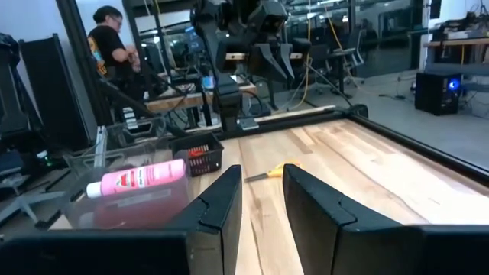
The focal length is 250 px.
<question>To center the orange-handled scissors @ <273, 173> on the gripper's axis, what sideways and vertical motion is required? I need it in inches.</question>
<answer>2 in right / 8 in down</answer>
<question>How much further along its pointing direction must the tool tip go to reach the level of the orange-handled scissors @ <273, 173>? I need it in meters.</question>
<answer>about 0.37 m</answer>
